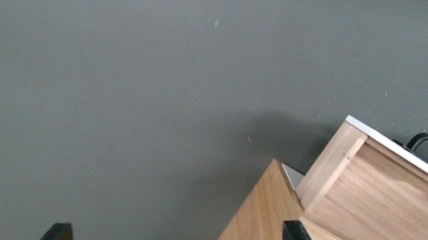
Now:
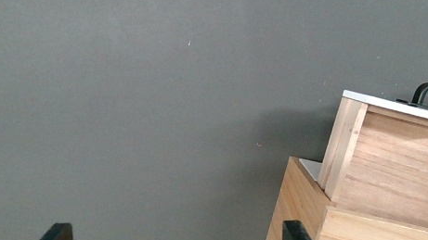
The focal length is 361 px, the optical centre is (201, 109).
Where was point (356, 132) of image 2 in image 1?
[349, 158]
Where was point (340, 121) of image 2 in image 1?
[335, 143]
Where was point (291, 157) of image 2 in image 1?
[274, 160]
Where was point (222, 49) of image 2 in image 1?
[245, 39]
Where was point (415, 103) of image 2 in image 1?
[409, 148]
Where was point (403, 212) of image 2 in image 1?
out of view
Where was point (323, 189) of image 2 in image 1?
[299, 199]
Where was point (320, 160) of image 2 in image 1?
[303, 172]
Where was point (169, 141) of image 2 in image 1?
[166, 109]
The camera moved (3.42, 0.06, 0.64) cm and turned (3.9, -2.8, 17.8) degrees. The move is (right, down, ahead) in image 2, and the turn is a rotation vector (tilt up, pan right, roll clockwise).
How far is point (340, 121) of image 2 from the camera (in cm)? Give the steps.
Same point in image 1: (335, 143)
Lens distortion: small
Without the rotation = (335, 143) rotated by (-3.9, 2.8, -17.8) degrees = (364, 122)
Shift in x = 364 - 340 = 24 px
Pixels from centre = 364 - 201 = 163 px
Depth = (focal length × move right - pixels from centre × move ahead) / shift = (361 × 3.42 - 163 × 0.64) / 24 = (1234.62 - 104.32) / 24 = 1130.3 / 24 = 47.1 cm
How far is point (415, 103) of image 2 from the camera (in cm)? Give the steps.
Same point in image 1: (409, 148)
Lens distortion: small
Without the rotation = (409, 148) rotated by (-3.9, 2.8, -17.8) degrees = (440, 103)
Shift in x = 440 - 415 = 25 px
Pixels from centre = 440 - 201 = 239 px
Depth = (focal length × move right - pixels from centre × move ahead) / shift = (361 × 3.42 - 239 × 0.64) / 25 = (1234.62 - 152.96) / 25 = 1081.66 / 25 = 43.3 cm
